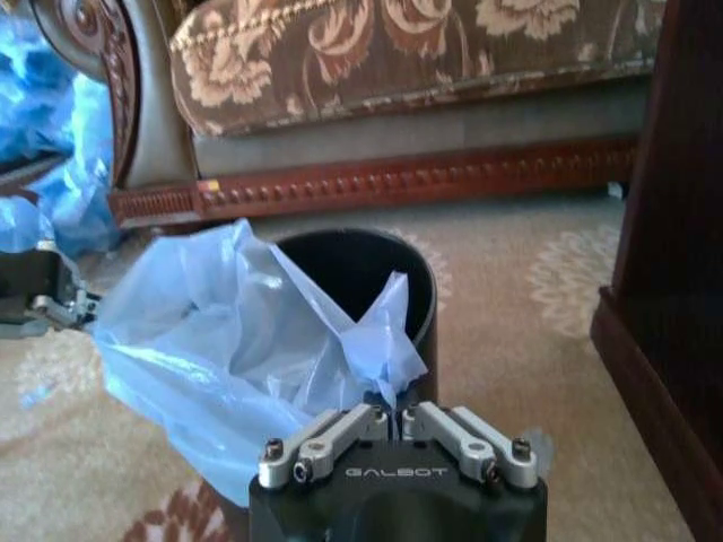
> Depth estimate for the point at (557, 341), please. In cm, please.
That's 63.3 cm.
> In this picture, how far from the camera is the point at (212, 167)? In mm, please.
It's about 935 mm away.
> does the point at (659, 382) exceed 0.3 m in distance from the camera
yes
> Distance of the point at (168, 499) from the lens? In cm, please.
It's roughly 49.9 cm from the lens.
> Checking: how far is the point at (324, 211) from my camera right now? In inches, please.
About 44.1 in.
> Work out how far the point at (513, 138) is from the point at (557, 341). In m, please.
Looks like 0.394 m.
